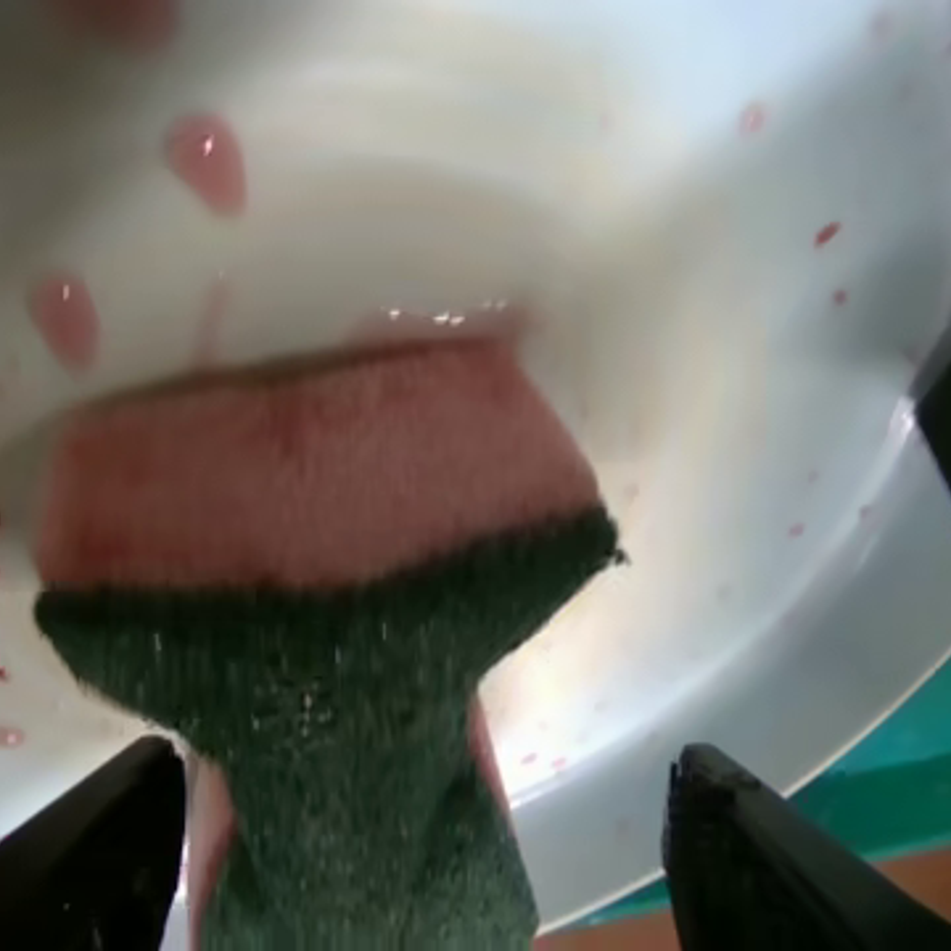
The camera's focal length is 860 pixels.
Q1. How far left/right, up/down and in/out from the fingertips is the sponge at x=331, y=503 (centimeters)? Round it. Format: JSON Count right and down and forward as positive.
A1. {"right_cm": -1, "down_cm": -3, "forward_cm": 0}

